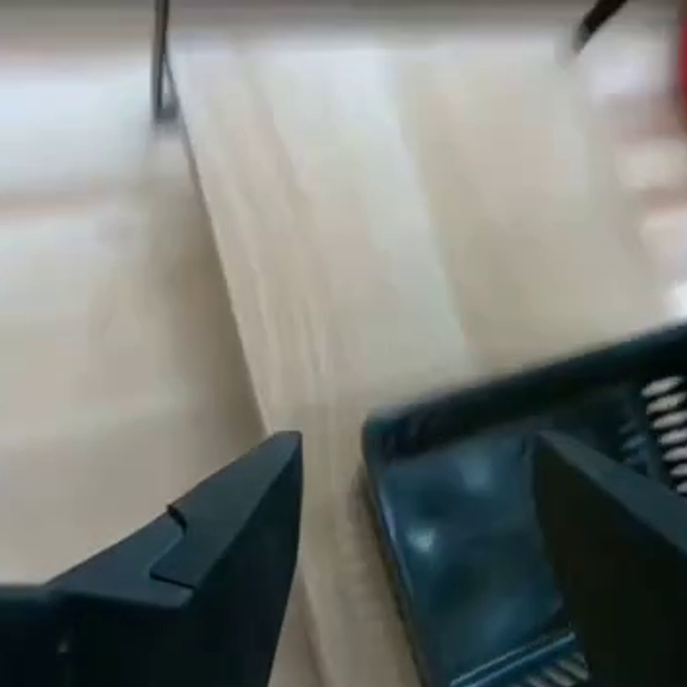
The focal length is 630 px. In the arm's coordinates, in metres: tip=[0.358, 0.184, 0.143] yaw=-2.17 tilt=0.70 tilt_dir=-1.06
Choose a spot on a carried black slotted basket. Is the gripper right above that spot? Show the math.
Carried black slotted basket: at (658, 398)
Going straight down, the gripper lands at: (261, 498)
Offset right in the picture ≈ 0.157 m
Offset up in the picture ≈ 0.041 m
Picture right, in the arm's axes = (cos(yaw), sin(yaw)) = (cos(-2.17), sin(-2.17)) = (-0.564, -0.826)
Picture up, in the arm's axes = (-sin(yaw), cos(yaw)) = (0.826, -0.564)
Move = offset right × picture right + offset up × picture up = 0.157 × (-0.564, -0.826) + 0.041 × (0.826, -0.564) = (-0.055, -0.153) m
New position = tip + move = (0.358, 0.184) + (-0.055, -0.153) = (0.303, 0.031) m
Length of the move = √((-0.055)² + (-0.153)²) = 0.163 m
Lined up (within 0.02 m)? 0.163 ≥ 0.02, so no
